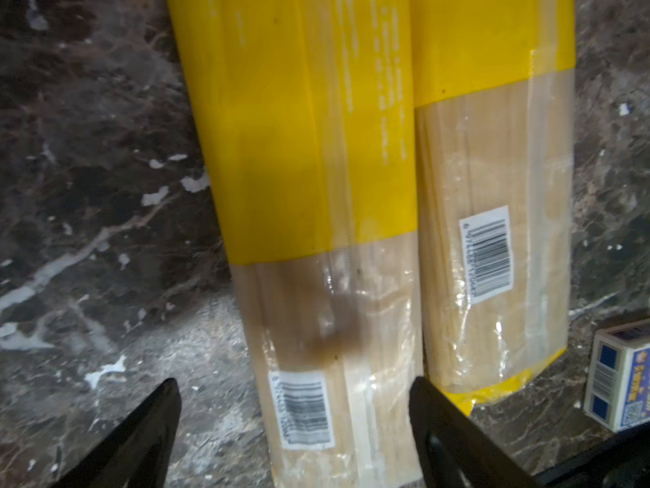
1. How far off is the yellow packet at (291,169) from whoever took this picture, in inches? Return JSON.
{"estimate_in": 3.8}
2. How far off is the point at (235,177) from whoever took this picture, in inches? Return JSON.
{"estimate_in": 3.8}
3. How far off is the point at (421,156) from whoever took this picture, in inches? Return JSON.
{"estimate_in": 4.6}
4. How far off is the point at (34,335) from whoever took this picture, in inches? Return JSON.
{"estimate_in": 4.0}
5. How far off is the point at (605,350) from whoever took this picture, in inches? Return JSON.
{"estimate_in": 8.1}
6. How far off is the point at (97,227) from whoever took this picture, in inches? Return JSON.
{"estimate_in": 4.0}
